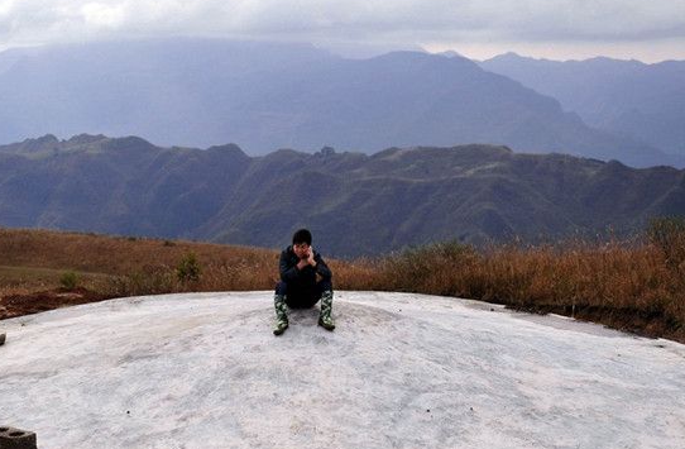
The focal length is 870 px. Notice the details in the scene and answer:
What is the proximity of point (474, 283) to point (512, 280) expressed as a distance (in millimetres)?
552

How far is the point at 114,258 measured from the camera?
1344 inches

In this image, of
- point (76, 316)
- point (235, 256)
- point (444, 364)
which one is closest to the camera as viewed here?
point (444, 364)

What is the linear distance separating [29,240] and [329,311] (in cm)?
3314

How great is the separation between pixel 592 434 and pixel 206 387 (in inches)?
116

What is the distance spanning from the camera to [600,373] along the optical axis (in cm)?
797

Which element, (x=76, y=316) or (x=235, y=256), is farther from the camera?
(x=235, y=256)

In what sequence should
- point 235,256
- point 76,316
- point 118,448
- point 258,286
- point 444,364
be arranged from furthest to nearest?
1. point 235,256
2. point 258,286
3. point 76,316
4. point 444,364
5. point 118,448

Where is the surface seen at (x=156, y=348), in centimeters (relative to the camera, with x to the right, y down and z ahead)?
(-165, 109, 762)

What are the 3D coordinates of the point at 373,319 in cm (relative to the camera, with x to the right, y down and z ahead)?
(28, 86, 786)

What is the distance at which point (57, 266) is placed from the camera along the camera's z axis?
33.8 metres

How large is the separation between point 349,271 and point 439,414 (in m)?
8.37

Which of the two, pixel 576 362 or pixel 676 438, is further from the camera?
pixel 576 362

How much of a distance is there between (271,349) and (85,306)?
505cm

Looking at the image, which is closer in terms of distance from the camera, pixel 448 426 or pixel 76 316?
pixel 448 426

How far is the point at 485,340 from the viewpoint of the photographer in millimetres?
8125

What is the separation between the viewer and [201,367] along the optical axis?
704 centimetres

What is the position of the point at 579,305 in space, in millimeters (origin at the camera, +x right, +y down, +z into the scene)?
(3307, 1134, 12302)

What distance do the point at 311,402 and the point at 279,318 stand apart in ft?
3.88

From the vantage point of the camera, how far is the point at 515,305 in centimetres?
1188

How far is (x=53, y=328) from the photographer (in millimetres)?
9585

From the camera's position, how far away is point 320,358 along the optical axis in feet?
23.1

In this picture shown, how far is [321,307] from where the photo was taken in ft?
25.1
